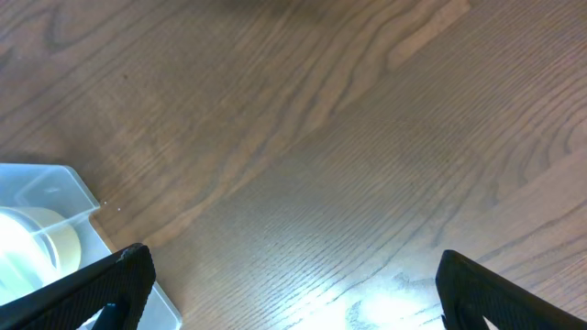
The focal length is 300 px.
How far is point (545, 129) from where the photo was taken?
301 millimetres

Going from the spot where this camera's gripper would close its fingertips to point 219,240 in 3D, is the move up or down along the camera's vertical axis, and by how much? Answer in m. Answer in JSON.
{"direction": "down", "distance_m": 0.051}

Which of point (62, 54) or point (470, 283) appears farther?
point (62, 54)

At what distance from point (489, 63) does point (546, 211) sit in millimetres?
164

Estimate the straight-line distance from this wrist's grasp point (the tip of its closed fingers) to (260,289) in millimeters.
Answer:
265

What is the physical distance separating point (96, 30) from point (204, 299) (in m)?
0.325

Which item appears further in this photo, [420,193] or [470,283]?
[420,193]

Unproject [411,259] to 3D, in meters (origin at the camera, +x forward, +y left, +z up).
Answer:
(0.320, -0.130, -0.104)

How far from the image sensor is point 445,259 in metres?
0.092

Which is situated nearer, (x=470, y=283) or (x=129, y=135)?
(x=470, y=283)

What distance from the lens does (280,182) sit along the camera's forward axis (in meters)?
0.324

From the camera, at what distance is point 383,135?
1.027 ft

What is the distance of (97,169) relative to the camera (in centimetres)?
33.8

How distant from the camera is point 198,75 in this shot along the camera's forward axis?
0.322 meters

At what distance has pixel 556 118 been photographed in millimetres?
299

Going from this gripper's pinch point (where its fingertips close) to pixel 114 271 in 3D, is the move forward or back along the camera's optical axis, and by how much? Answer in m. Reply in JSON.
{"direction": "back", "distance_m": 0.018}

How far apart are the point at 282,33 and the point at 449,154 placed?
0.712ft

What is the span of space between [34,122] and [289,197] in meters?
0.306

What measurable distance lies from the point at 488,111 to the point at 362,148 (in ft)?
0.437

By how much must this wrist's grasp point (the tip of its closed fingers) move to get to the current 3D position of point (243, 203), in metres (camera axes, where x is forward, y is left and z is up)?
(0.234, 0.052, -0.008)

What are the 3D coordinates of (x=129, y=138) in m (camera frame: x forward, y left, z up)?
(0.333, 0.181, 0.028)

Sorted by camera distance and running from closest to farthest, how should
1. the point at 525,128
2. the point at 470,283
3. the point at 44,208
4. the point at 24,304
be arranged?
the point at 24,304 → the point at 470,283 → the point at 525,128 → the point at 44,208

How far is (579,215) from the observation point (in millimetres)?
304

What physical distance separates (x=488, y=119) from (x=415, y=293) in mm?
200

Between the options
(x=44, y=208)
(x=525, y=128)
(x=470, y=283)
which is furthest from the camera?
(x=44, y=208)

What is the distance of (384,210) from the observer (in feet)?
1.044

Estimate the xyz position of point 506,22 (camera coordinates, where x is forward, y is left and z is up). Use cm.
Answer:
(29.7, -21.7, 14.2)
